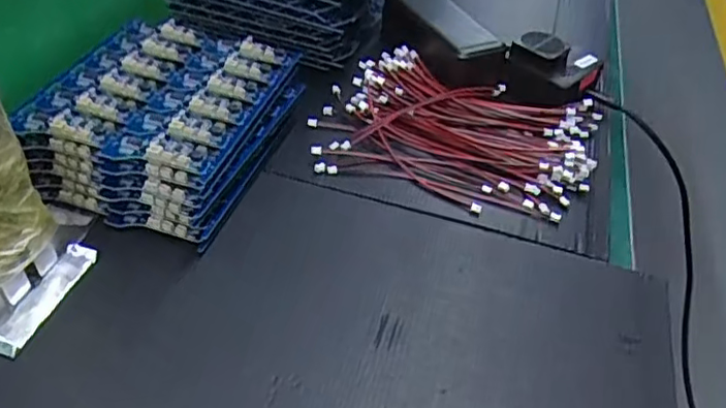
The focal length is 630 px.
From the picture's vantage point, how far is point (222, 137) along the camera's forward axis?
0.385 m

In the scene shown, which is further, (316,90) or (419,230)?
(316,90)

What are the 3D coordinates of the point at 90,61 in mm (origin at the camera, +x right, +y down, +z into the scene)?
(-191, -100, 436)

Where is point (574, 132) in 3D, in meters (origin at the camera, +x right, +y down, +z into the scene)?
(0.167, -0.056, 0.493)

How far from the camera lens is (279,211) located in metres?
0.426

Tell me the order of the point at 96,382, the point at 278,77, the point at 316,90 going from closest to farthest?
the point at 96,382
the point at 278,77
the point at 316,90

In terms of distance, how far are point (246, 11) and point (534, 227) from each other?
0.297 meters

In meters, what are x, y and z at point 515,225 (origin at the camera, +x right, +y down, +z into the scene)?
(0.105, 0.015, 0.433)

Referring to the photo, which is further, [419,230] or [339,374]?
[419,230]

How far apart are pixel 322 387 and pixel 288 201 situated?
0.469ft

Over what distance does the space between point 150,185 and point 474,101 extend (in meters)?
0.266

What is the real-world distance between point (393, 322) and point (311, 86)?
0.221 m

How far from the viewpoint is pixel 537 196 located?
17.77 inches

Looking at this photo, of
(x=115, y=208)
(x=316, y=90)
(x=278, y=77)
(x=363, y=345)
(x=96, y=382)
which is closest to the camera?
(x=96, y=382)

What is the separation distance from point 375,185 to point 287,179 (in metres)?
0.063

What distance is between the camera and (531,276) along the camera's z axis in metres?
0.403

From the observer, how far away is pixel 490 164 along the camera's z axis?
470 mm

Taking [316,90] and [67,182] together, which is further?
[316,90]

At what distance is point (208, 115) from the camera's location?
15.85 inches

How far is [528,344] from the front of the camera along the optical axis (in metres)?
0.368

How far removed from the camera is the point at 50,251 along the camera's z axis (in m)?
0.372

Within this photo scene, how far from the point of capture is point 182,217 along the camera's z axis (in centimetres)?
38.9

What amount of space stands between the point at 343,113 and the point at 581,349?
0.840 feet
